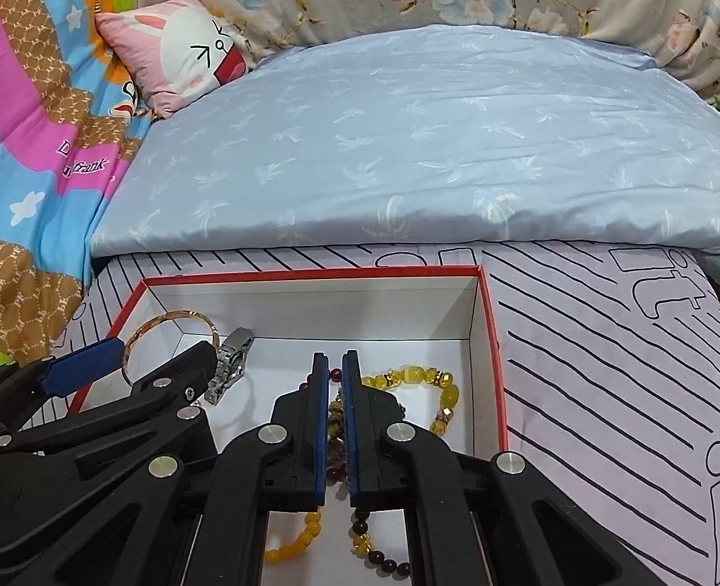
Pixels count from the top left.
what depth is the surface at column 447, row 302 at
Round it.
I'd say 8 inches.

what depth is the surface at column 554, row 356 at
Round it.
I'd say 8 inches.

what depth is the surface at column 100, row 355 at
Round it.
I'd say 6 inches.

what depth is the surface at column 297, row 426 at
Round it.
I'd say 3 inches.

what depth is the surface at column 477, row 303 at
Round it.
I'd say 7 inches.

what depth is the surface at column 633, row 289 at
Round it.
I'd say 9 inches.

